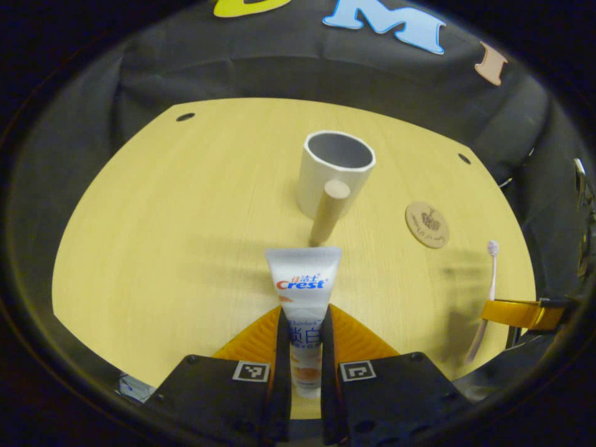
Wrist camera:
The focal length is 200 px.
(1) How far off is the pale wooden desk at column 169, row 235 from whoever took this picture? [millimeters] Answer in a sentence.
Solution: The pale wooden desk at column 169, row 235 appears at a camera distance of 218 mm.
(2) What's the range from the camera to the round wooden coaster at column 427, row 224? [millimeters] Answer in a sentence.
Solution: The estimated depth of the round wooden coaster at column 427, row 224 from the camera is 270 mm.
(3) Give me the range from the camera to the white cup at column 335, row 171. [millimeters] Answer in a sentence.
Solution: From where the picture was taken, the white cup at column 335, row 171 is about 177 mm away.
